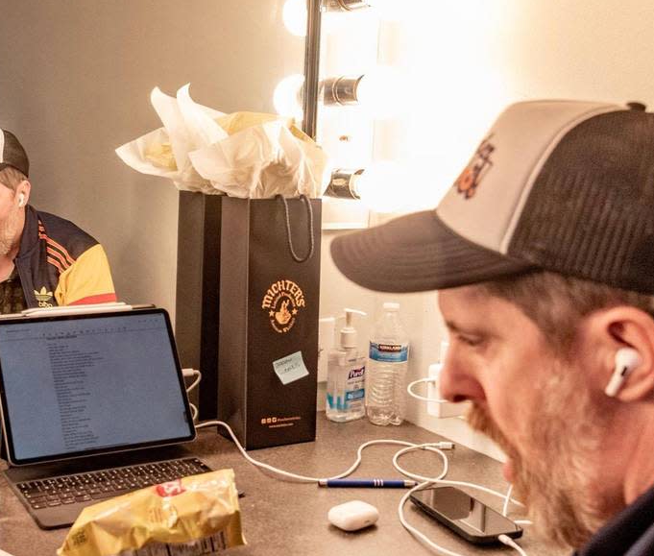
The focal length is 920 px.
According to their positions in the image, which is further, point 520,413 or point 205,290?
point 205,290

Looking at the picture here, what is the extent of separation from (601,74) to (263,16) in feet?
2.21

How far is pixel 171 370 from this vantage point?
56.2 inches

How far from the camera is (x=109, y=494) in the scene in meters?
1.24

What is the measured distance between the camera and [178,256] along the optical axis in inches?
63.9

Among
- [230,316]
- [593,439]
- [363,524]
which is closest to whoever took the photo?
[593,439]

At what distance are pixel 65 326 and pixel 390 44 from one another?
818 mm

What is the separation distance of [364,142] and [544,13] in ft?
1.61

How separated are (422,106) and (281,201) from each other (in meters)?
0.37

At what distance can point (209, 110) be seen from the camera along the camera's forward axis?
5.23ft

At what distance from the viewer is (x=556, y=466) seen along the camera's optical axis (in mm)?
762

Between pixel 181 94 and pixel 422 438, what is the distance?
726 mm

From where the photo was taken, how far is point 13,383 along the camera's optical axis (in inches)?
51.1

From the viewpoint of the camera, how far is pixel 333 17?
5.71ft

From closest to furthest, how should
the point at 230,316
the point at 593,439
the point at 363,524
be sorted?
the point at 593,439
the point at 363,524
the point at 230,316

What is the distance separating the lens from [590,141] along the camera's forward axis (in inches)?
28.3

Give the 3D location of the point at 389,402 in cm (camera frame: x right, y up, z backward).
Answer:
(11, -23, -166)

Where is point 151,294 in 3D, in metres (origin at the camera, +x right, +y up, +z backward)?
(-0.31, -0.03, -1.63)

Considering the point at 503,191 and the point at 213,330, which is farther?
the point at 213,330

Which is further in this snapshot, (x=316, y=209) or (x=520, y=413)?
(x=316, y=209)

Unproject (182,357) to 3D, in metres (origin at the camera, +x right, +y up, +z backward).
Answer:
(-0.25, -0.14, -1.62)

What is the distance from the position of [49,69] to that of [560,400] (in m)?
1.06

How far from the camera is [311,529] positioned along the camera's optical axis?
1.20m
